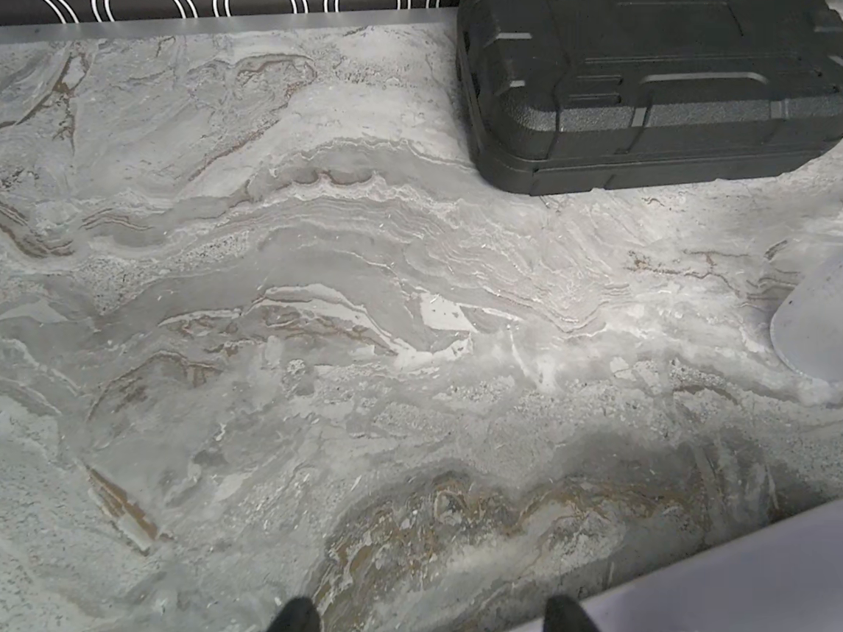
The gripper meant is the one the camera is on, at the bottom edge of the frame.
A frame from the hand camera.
1. For a student exercise: find the displacement, in the gripper frame, from the fingertips to the black case at [649, 68]. Round it.
The end effector reaches the black case at [649, 68] with its fingertips after moving 12 centimetres right, 9 centimetres up and 26 centimetres forward.
2. Along the gripper's pointing direction, how far is the fingertip plane from the lilac tray at [831, 574]? Round it.
Only counting the approach direction, the lilac tray at [831, 574] is forward of the fingertip plane by 12 centimetres.
3. Relative to my gripper, is the lilac tray at [831, 574] on the left or the right?
To bring the tool in line with the lilac tray at [831, 574], nudge it right.
